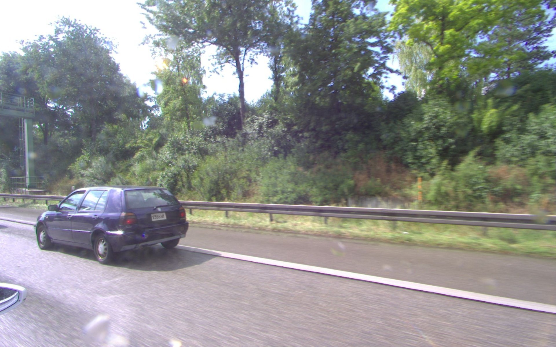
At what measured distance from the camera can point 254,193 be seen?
1381cm

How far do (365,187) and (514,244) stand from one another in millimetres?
5585

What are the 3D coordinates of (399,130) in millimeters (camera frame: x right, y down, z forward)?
(5278, -2016, 12387)

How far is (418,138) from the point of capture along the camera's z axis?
36.8 ft

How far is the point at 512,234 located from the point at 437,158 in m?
3.36

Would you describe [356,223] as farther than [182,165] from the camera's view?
No

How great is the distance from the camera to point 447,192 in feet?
31.0

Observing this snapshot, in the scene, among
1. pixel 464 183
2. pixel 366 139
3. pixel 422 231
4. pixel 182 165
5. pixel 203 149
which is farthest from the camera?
pixel 203 149

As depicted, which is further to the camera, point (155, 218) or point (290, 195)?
point (290, 195)

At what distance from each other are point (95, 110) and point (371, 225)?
31376 mm

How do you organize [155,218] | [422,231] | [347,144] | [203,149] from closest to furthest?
[155,218] → [422,231] → [347,144] → [203,149]

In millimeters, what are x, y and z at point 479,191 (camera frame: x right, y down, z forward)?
(6510, 392, 9192)

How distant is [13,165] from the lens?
1233 inches

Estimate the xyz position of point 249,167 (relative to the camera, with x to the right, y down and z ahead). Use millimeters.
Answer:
(-1592, -626, 15849)

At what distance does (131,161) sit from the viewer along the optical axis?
73.9ft

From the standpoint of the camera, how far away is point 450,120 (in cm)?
1073

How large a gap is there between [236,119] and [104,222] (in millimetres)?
15313

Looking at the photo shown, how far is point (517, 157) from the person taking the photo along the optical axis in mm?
9770

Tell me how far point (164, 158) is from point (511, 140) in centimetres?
1905

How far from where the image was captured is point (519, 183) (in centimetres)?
896

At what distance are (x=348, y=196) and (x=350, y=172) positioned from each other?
1275 mm

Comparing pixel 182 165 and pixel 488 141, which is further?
pixel 182 165

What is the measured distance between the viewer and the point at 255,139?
58.3 feet
